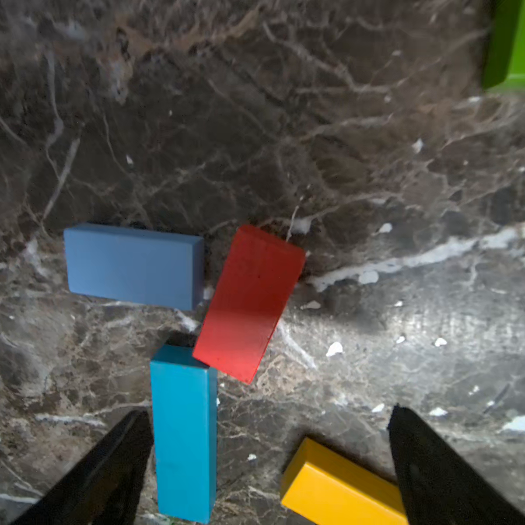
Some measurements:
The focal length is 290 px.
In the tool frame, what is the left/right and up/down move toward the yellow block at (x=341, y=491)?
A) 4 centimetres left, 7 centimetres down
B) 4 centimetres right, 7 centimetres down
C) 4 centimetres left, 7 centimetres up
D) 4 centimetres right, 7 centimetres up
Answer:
B
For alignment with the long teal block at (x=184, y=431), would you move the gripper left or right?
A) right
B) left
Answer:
B
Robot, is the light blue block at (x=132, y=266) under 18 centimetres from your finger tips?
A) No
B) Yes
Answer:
B
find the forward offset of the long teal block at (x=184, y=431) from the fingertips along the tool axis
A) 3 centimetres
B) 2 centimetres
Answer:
A
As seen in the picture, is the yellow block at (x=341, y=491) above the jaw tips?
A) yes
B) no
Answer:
B
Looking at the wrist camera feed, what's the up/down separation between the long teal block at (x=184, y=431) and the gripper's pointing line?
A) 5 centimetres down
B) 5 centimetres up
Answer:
A
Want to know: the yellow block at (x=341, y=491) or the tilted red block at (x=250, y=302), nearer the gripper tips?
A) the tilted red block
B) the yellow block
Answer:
A
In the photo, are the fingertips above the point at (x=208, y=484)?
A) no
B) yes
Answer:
B
